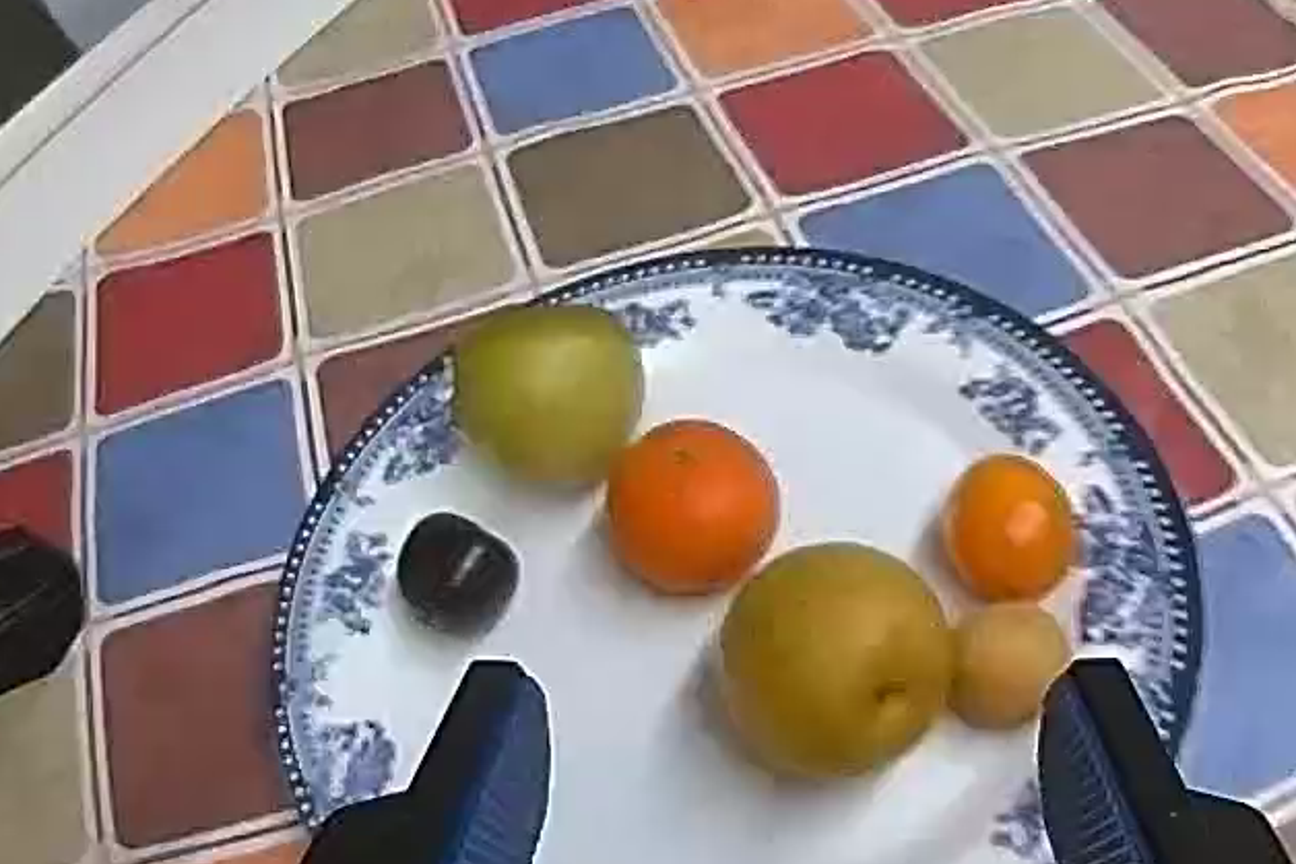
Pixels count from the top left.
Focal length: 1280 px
Operator: Before I pick it up, is the bigger round orange located at [688, 497] wider than 2.4in?
Robot: Nope
